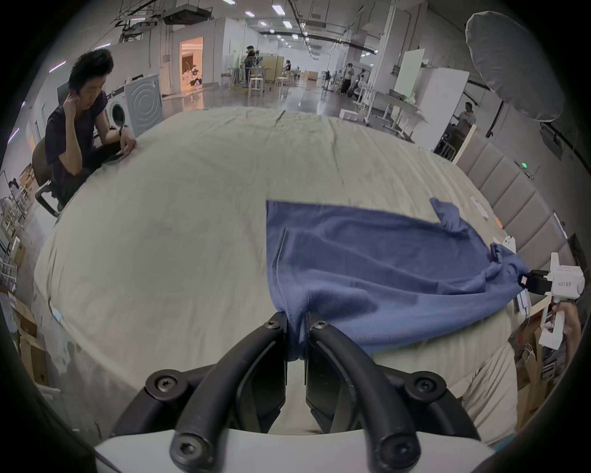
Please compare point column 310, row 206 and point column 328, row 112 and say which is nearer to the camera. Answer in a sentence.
That's point column 310, row 206.

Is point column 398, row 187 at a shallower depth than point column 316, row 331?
no

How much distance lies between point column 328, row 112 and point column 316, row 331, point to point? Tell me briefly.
Roughly 3704 millimetres.

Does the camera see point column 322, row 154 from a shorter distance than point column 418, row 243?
no

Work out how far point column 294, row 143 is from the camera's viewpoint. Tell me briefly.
499 millimetres, roughly.

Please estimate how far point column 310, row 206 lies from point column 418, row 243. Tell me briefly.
Close to 237 millimetres.

